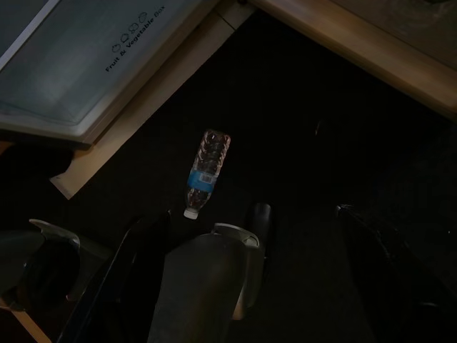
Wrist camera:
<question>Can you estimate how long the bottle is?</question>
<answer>7.9 inches</answer>
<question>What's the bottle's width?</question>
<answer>2.3 inches</answer>
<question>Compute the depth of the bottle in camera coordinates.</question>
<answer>24.4 inches</answer>
